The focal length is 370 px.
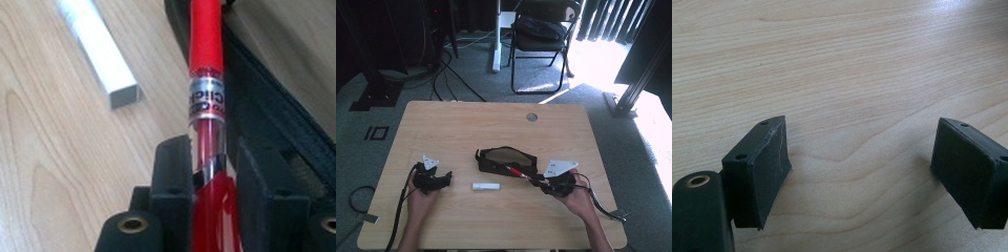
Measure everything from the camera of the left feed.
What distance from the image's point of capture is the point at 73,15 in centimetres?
24.7

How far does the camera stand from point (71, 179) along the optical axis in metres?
0.202

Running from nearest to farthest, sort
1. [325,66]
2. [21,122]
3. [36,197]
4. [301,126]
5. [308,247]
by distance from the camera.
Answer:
[308,247] → [301,126] → [36,197] → [21,122] → [325,66]

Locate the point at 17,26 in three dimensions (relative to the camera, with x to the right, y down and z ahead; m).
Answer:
(-0.107, -0.070, 0.268)

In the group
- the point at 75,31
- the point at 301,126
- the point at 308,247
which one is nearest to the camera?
the point at 308,247

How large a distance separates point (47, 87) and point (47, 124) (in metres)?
0.029

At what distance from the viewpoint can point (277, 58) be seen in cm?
27.0

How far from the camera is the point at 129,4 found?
0.956 ft

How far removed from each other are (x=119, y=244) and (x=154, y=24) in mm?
235

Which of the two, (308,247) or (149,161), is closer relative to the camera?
(308,247)

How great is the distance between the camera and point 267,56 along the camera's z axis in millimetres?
270

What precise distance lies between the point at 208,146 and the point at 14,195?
0.420 feet

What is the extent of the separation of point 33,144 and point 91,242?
6.9cm

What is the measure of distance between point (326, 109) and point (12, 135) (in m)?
0.200

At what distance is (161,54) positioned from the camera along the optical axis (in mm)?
263

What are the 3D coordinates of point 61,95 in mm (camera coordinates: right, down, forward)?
(-67, -19, 236)

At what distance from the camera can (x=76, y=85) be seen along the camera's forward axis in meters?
0.241

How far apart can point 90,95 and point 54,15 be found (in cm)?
8.1

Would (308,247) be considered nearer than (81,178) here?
Yes

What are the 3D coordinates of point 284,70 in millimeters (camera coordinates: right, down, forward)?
(83, -40, 264)

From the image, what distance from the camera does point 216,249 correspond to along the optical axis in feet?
0.300

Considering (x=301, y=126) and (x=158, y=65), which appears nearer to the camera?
(x=301, y=126)

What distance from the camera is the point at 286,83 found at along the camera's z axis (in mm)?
256
